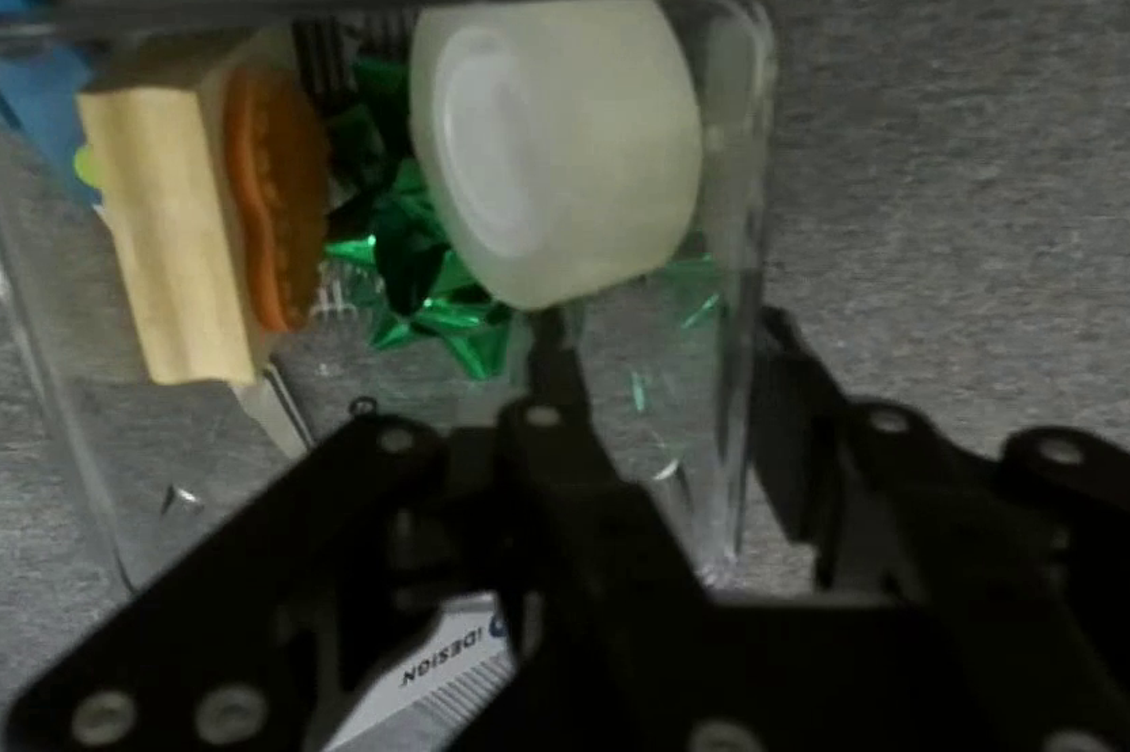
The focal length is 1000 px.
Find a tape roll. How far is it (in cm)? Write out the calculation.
Position in the image: (594, 149)
Edge pixels: (547, 0), (567, 300)
Size in pixels = sqrt((567 - 547)**2 + (300 - 0)**2) = 301 px
Physical size ~ 4.5 cm
Distance = focal length * physical size / size in pixels = 1000 * 4.5 / 301 = 15.0 cm
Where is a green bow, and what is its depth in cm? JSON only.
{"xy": [457, 326], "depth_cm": 20.4}
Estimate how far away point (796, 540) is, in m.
0.143
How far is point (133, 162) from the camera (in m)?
0.148
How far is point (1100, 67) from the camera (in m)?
0.195
